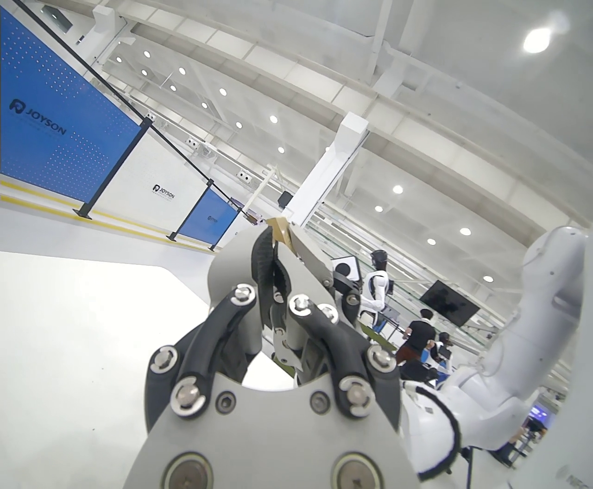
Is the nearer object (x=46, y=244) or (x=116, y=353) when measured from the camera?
(x=116, y=353)

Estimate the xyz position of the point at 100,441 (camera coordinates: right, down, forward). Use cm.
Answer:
(-18.3, 19.9, 20.3)

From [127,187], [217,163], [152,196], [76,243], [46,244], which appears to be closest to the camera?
[46,244]

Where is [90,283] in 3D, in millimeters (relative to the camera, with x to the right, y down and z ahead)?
(-363, 69, 406)

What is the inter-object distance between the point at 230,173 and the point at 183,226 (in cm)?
314.4

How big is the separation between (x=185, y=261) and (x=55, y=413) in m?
2.967

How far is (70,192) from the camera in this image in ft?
6.149

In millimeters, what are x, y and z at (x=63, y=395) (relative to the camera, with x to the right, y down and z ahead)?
(-236, 161, 217)

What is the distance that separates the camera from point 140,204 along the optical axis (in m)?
2.627

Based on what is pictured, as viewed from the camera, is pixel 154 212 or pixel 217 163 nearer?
pixel 154 212

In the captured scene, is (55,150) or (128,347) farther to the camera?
(55,150)

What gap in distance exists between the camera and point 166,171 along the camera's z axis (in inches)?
104.74

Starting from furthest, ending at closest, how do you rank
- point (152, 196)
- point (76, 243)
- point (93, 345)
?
point (152, 196)
point (76, 243)
point (93, 345)

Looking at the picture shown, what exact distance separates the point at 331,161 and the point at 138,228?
314.5 cm

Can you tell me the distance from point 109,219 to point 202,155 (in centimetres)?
441.5

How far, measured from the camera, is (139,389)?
29.0 centimetres

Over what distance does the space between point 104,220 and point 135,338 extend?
8.444 ft

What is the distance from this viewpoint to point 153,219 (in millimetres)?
2960

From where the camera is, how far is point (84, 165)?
6.074 feet

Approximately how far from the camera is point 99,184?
206.8 centimetres

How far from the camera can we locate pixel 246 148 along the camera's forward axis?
604.2 centimetres

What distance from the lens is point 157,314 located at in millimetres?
467

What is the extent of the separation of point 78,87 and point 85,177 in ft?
2.455
